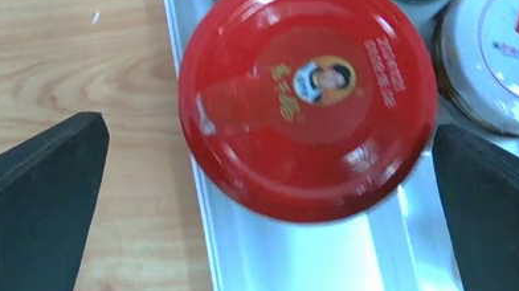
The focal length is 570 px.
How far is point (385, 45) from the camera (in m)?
0.145
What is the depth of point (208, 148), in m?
0.137
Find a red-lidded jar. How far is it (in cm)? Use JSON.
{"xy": [307, 98], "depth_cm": 14.0}
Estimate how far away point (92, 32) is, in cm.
28.4
